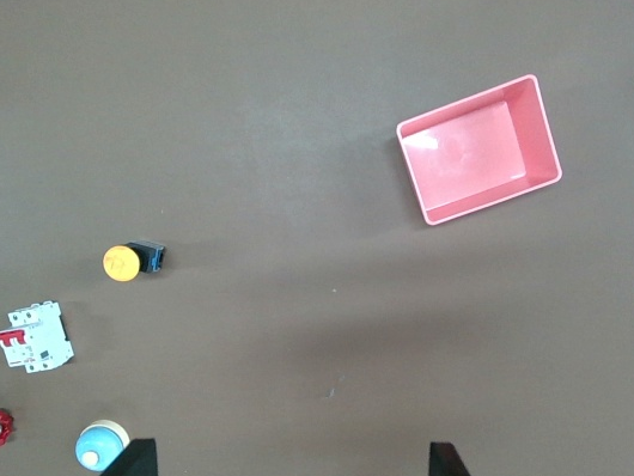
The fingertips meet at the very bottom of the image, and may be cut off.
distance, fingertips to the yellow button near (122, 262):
401 mm
